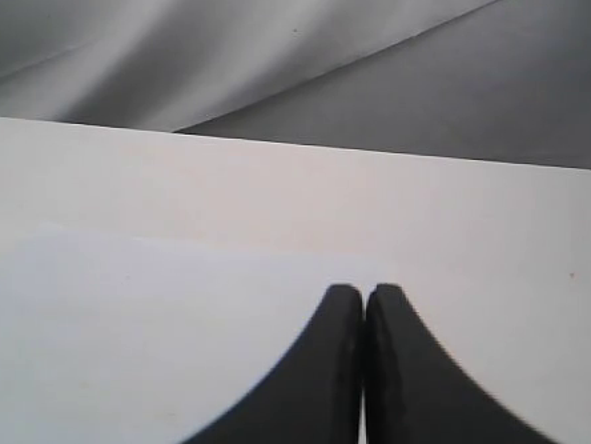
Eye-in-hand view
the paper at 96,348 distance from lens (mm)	435
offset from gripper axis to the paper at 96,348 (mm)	168 left / 181 down
